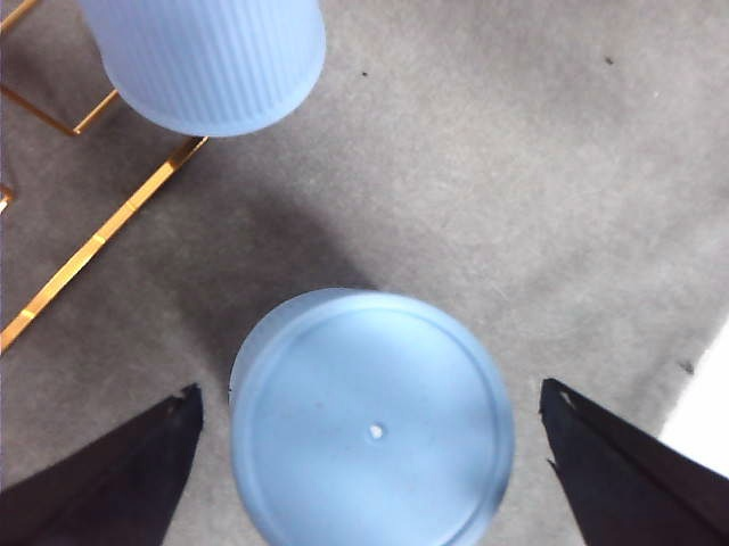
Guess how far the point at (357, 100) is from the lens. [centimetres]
24.6 cm.
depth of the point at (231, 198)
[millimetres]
231 mm.
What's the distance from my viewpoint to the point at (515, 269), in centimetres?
24.5 cm.
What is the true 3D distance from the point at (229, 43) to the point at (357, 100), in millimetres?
99 mm.
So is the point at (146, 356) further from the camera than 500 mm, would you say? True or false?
False.
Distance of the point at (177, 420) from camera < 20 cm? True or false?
True.
